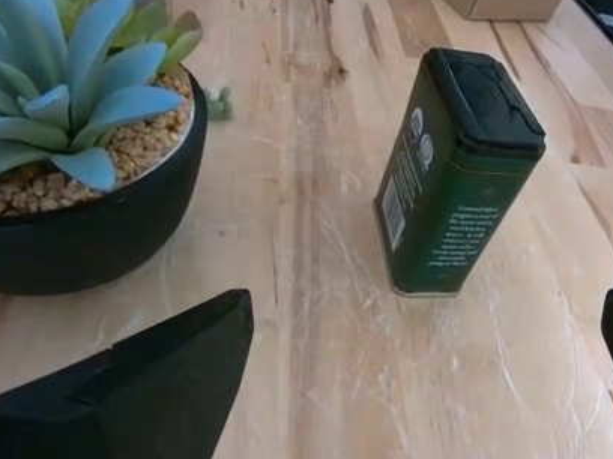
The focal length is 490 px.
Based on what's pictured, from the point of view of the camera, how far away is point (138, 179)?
14.4cm

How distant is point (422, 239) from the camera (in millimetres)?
184

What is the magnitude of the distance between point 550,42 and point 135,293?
408 mm

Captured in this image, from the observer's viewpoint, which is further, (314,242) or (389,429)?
(314,242)

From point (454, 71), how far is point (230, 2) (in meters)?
0.246

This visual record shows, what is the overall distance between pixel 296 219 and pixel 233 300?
5.05 inches

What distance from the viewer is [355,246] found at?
22.0 cm

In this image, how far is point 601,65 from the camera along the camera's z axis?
399 millimetres

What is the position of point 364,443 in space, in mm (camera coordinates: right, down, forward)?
(20, 72, 161)

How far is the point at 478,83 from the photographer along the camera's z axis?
0.165m

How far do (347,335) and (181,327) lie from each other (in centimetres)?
11.2

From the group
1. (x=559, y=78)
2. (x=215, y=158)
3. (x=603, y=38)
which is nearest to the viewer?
(x=215, y=158)

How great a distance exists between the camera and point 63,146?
13.0 cm

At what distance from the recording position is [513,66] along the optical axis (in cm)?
36.8

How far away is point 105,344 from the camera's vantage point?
175 mm

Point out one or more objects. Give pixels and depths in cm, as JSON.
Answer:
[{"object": "dark tin", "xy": [457, 173], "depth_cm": 15.7}]

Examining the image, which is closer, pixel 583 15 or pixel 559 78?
pixel 559 78

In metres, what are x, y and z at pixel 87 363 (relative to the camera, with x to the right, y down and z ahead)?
(-0.031, 0.019, 0.075)
